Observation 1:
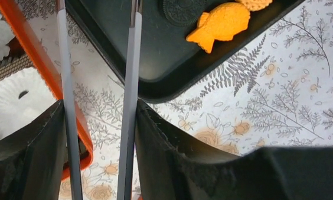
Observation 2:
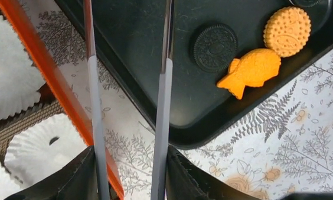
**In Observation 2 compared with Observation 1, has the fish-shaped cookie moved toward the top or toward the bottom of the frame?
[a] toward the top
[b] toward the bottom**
[b] toward the bottom

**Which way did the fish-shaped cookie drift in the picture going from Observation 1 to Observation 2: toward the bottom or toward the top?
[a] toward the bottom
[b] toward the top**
[a] toward the bottom

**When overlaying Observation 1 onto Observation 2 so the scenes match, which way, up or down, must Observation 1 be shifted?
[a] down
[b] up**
[a] down

